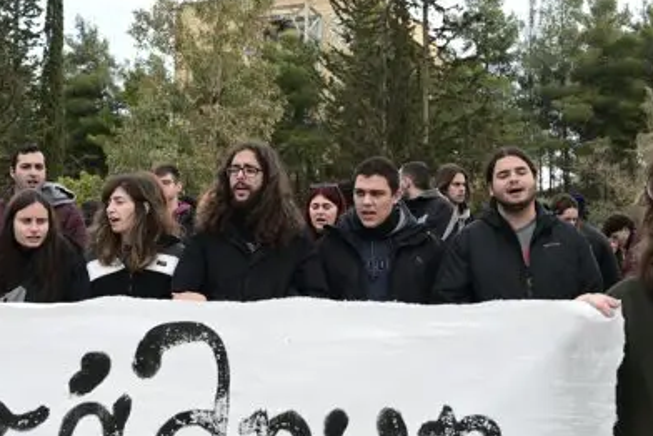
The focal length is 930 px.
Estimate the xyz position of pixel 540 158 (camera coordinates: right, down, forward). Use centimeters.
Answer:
(812, -225, 3601)

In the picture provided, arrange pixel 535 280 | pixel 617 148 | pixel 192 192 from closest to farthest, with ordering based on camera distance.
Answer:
1. pixel 535 280
2. pixel 192 192
3. pixel 617 148

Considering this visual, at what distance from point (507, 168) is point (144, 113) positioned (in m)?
26.6

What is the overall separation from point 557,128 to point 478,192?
57.9 feet

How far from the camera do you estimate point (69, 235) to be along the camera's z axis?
5232 mm

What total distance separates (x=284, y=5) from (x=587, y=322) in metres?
46.7

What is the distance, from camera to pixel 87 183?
1067 inches

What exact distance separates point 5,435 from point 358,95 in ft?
66.6

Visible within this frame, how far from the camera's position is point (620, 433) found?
2191 millimetres

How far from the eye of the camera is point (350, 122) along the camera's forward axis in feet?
73.9

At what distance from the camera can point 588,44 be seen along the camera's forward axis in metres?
38.7

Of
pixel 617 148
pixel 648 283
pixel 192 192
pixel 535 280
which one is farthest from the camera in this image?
pixel 617 148

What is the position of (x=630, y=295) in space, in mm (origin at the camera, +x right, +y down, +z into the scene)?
(705, 180, 2204)

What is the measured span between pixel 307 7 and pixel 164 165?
39.3 meters

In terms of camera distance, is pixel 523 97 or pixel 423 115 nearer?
pixel 423 115

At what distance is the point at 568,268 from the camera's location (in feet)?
13.2

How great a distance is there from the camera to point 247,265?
12.9 feet

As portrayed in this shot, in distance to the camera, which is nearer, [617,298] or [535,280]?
[617,298]

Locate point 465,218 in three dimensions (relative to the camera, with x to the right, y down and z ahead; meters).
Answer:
(1.03, 0.01, 6.98)

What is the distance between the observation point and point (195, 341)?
106 inches

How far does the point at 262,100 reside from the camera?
2935 centimetres

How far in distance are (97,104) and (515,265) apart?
129 feet

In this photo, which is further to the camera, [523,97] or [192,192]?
[523,97]
